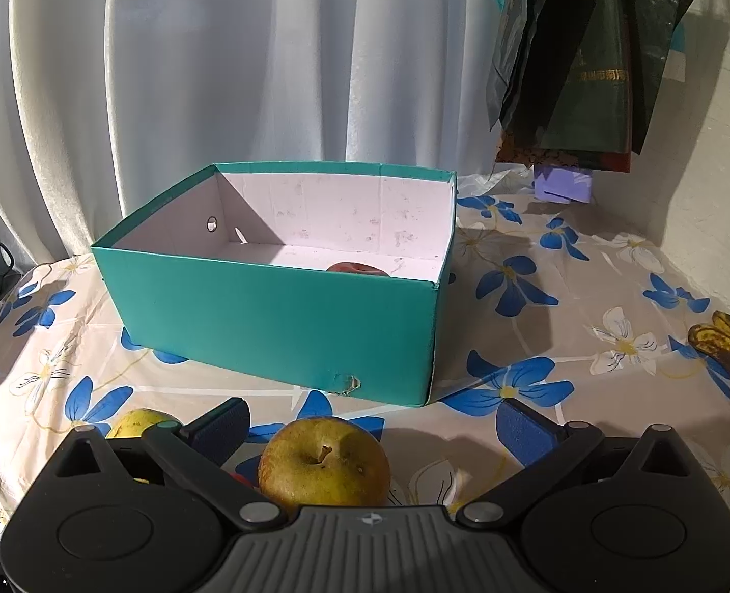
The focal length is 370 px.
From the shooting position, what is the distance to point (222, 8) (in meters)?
0.362

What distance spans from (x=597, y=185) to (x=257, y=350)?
0.602m

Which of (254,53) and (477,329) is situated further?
(254,53)

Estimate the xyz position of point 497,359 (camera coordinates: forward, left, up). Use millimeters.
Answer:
(299, -110, -52)

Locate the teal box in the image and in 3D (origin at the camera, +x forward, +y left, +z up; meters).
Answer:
(275, 318), at (0.243, 0.058, -0.014)

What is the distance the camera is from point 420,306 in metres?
0.211

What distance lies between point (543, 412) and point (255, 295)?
22.1cm

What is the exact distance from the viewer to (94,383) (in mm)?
281

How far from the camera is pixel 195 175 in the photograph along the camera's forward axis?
1.280ft

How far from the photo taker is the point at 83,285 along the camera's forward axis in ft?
1.350

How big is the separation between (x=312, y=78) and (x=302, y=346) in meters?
0.393

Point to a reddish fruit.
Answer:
(357, 269)

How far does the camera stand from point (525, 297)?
36.3cm

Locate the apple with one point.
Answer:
[324,469]

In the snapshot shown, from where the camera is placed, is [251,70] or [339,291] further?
[251,70]

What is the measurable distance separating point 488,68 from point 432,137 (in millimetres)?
147

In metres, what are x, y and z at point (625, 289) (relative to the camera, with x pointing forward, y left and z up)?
(0.374, -0.308, 0.011)

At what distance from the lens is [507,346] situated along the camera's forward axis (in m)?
0.311

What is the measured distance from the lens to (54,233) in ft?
1.492
